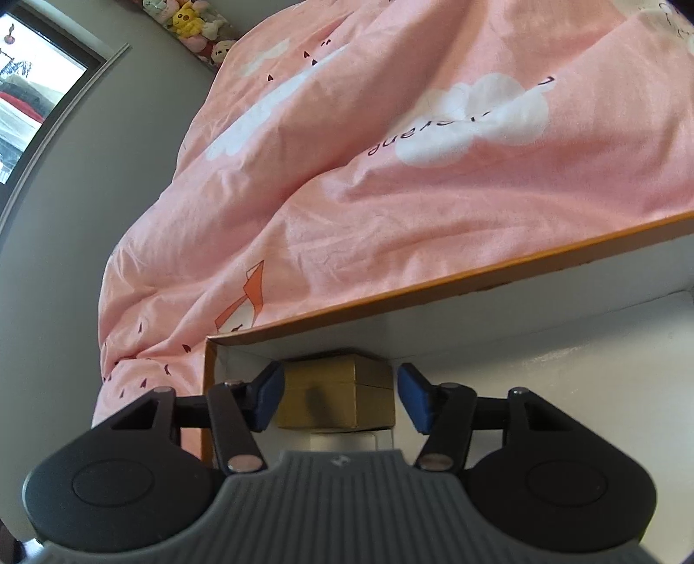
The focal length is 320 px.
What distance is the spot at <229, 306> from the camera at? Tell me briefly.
Depth: 12.0 in.
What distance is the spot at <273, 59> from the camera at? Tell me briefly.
Depth: 19.0 in.
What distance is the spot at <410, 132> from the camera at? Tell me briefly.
Depth: 9.5 in.
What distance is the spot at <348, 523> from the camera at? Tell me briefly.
Depth: 1.7 in.
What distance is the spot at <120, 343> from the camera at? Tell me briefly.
Depth: 14.0 in.
